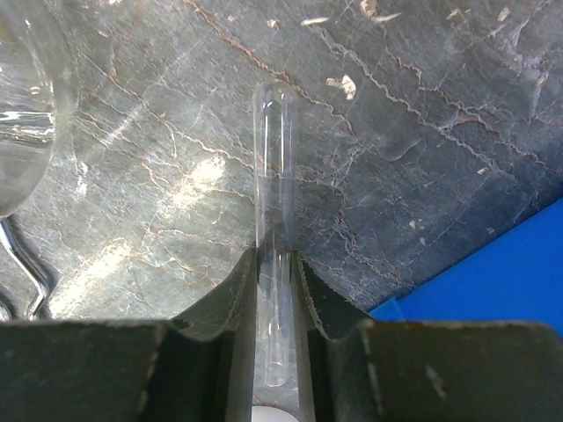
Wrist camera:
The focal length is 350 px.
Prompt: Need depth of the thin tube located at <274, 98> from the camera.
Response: 4.7in

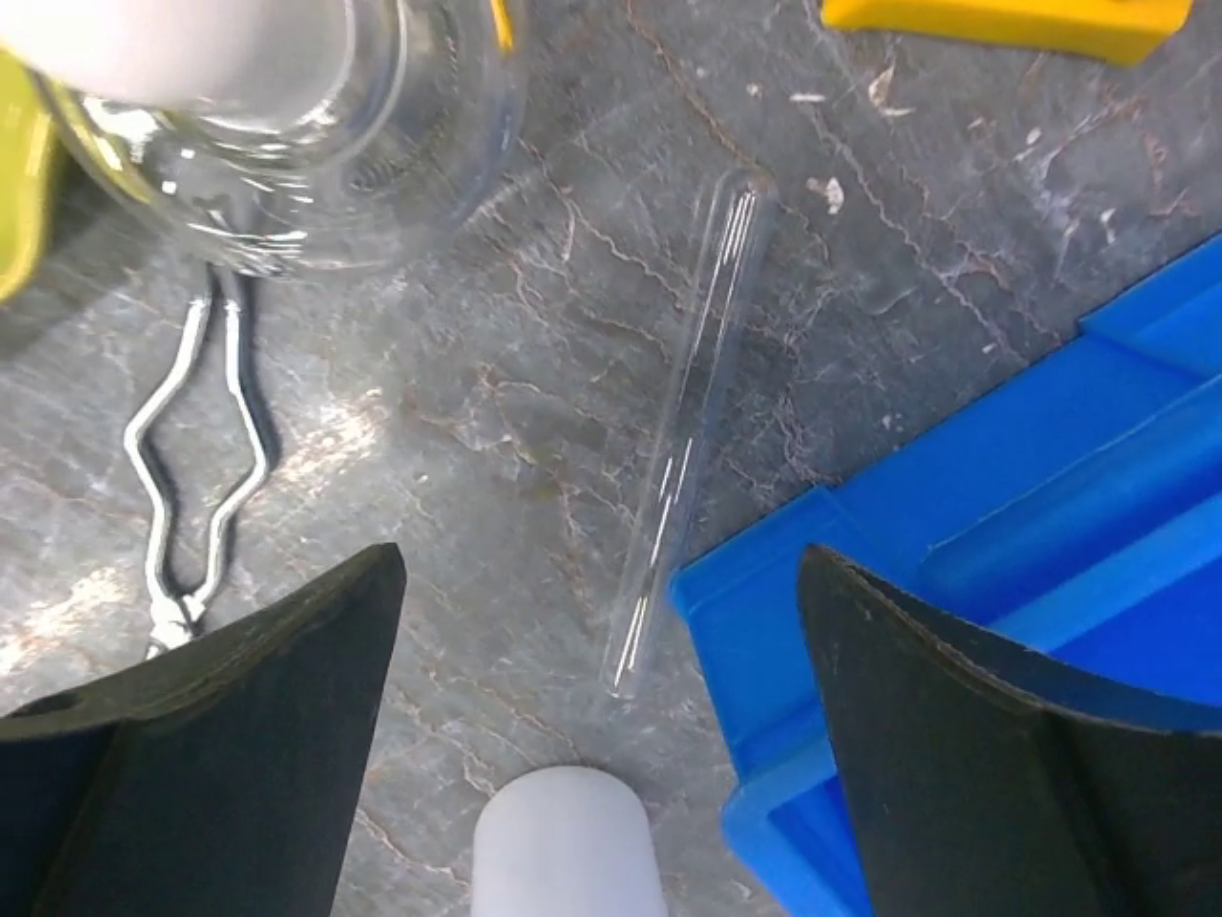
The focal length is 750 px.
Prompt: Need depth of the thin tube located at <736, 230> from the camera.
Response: 7.2in

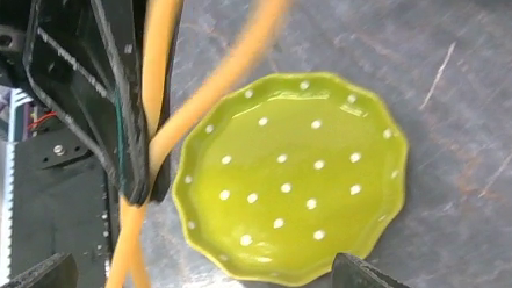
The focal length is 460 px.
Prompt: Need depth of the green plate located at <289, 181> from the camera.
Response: 15.3in

